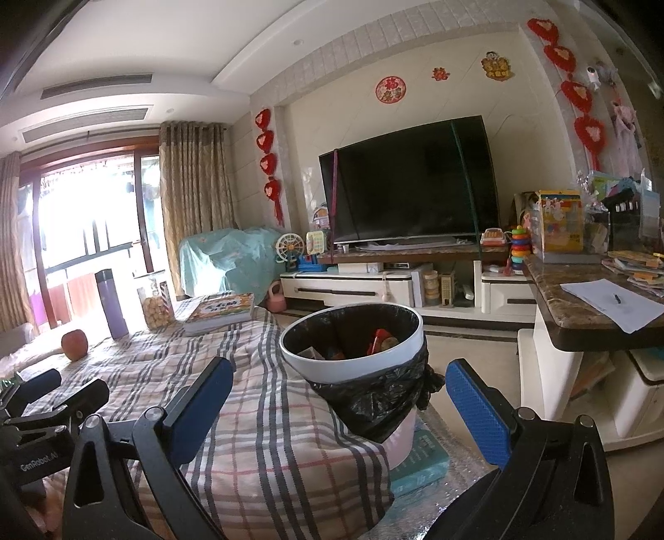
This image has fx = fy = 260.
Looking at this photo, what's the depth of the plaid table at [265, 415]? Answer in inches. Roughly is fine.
9 in
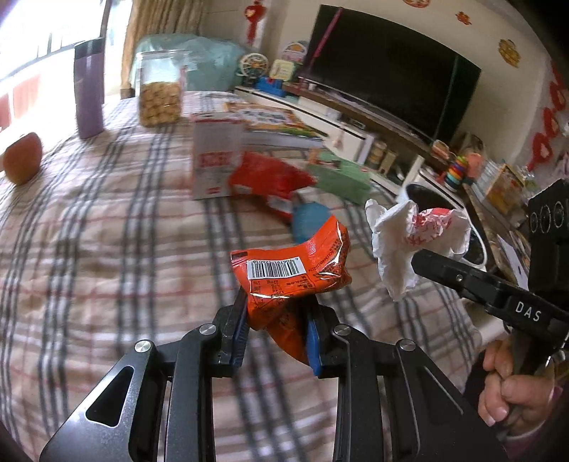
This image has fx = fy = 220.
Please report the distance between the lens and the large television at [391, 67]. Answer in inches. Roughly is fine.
39 in
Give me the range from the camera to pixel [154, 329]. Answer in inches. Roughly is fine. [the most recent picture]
5 in
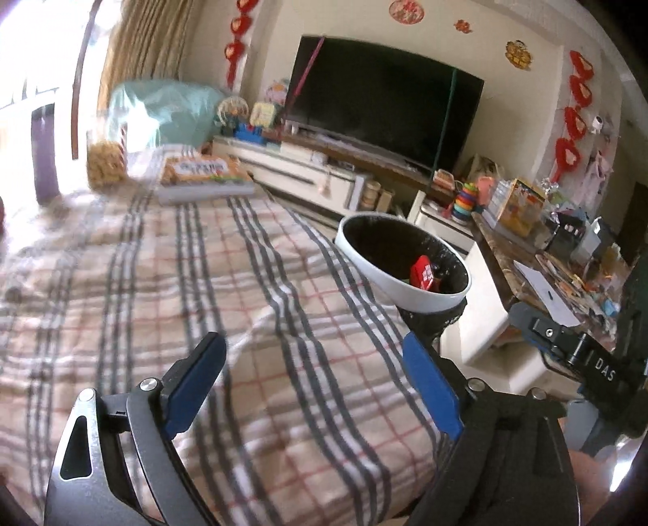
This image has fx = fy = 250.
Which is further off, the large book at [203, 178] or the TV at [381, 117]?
The TV
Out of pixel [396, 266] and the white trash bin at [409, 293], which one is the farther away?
Pixel [396, 266]
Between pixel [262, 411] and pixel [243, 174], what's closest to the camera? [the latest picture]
Pixel [262, 411]
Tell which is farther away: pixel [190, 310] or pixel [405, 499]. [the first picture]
Pixel [190, 310]
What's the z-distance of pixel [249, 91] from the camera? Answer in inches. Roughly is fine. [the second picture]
60 in
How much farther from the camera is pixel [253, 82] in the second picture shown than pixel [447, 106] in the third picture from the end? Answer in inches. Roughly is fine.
10 in
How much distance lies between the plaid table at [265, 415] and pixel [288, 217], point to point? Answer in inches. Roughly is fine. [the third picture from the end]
89 in
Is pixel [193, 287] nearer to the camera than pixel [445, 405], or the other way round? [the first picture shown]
Pixel [445, 405]
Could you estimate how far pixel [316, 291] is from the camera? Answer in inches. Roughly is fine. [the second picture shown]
4 in
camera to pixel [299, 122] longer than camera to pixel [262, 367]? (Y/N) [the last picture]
Y
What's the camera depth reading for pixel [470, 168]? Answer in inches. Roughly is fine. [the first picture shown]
46 in
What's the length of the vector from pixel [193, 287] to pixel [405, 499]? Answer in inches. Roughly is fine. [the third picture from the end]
98 in
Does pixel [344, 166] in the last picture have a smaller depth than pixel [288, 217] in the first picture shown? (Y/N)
Y
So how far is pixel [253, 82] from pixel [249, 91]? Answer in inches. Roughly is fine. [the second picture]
6 in
